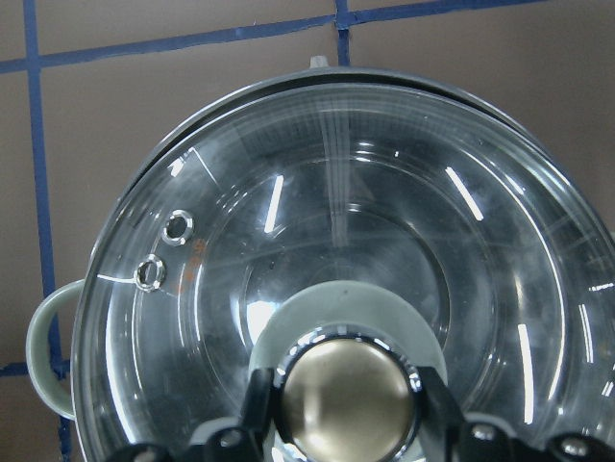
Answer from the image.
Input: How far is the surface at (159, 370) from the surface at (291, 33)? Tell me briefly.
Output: Roughly 25.1 cm.
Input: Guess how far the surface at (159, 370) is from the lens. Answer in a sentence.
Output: I'd estimate 22.0 cm.
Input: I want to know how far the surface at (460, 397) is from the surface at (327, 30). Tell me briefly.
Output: Around 26.4 cm, point to point.
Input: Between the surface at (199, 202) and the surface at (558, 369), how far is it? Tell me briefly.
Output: Just about 18.5 cm.
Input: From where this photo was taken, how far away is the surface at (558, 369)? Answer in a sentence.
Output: I'd say 20.4 cm.
